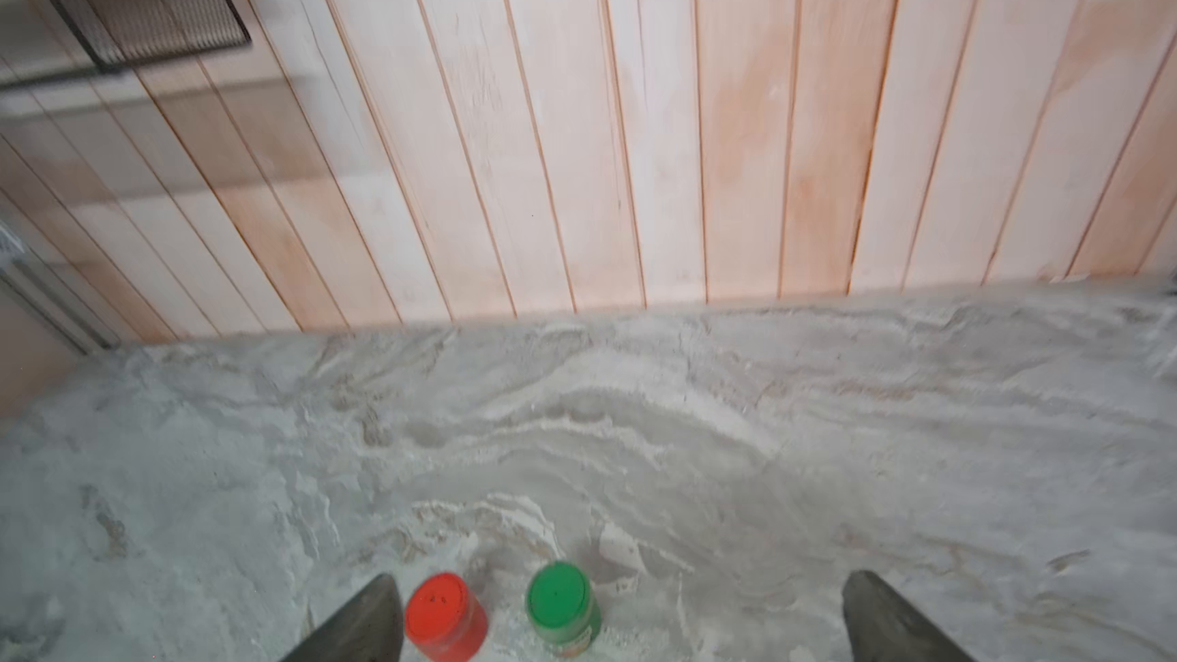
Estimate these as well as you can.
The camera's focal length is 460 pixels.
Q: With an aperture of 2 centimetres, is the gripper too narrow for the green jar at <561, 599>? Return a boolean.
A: True
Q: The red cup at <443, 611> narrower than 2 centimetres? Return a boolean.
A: False
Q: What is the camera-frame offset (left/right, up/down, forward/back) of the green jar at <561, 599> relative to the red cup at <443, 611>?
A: Right 6.2 centimetres, up 0.8 centimetres and back 0.5 centimetres.
